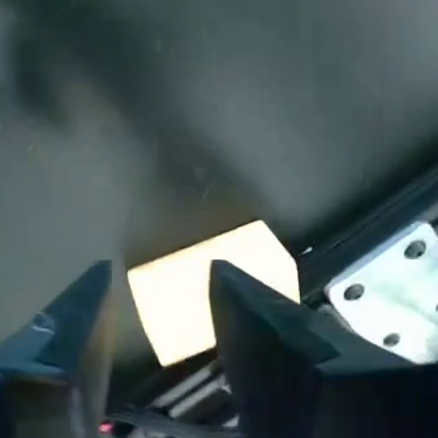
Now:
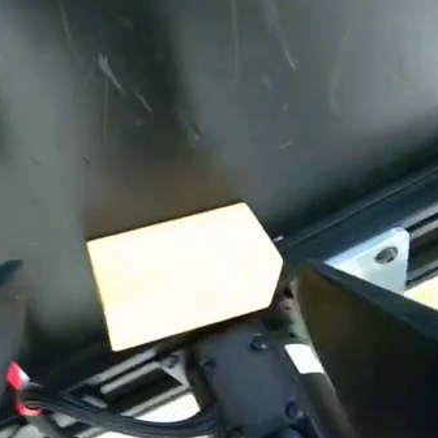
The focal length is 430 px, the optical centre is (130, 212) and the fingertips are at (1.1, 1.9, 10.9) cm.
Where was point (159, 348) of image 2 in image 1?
[213, 367]
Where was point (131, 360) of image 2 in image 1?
[190, 379]
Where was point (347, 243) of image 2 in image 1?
[373, 243]
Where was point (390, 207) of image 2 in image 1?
[410, 203]
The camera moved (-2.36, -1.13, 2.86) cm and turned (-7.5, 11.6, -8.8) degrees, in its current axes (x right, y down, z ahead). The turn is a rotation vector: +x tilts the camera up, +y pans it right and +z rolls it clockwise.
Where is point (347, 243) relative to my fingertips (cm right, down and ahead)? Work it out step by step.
Match in image 1: (373, 243)
Lens distortion: small
Without the rotation = (373, 243) rotated by (7.5, -11.6, 8.8) degrees = (265, 214)
Shift in x = 265 - 347 = -82 px
Pixels from centre = 265 - 130 = 135 px
Depth = (focal length × move right - pixels from centre × move ahead) / shift = (430 × (-2.36) - 135 × 2.86) / (-82) = (-1014.8 - 386.1) / (-82) = -1400.9 / (-82) = 17.1 cm
Right of the camera = (x - centre x) × depth / focal length = (347 - 130) × 17.1 / 430 = 8.6 cm
Down from the camera = (y - centre y) × depth / focal length = (243 - 212) × 17.1 / 430 = 1.2 cm
Offset = (right, down, depth) - fingertips = (8.6, 1.2, 17.1) - (1.1, 1.9, 10.9) = (7.5, -0.7, 6.2) cm
Between the fingers? no
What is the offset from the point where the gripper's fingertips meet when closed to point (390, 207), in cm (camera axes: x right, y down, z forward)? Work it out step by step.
Match in image 1: (410, 203)
Lens distortion: small
Without the rotation = (410, 203) rotated by (7.5, -11.6, 8.8) degrees = (303, 183)
Shift in x = 303 - 390 = -87 px
Pixels from centre = 303 - 130 = 173 px
Depth = (focal length × move right - pixels from centre × move ahead) / shift = (430 × (-2.36) - 173 × 2.86) / (-87) = (-1014.8 - 494.78) / (-87) = -1509.58 / (-87) = 17.4 cm
Right of the camera = (x - centre x) × depth / focal length = (390 - 130) × 17.4 / 430 = 10.5 cm
Down from the camera = (y - centre y) × depth / focal length = (207 - 212) × 17.4 / 430 = -0.2 cm
Offset = (right, down, depth) - fingertips = (10.5, -0.2, 17.4) - (1.1, 1.9, 10.9) = (9.4, -2.1, 6.5) cm
Between the fingers? no
